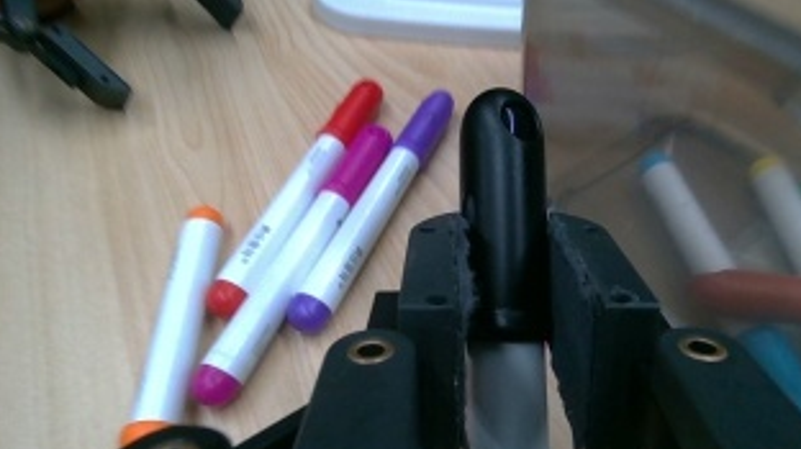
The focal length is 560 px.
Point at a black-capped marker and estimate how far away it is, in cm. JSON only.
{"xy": [504, 193], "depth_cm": 10.7}
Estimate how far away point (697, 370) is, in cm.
6.4
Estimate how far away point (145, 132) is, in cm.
26.8
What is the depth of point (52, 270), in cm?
21.6
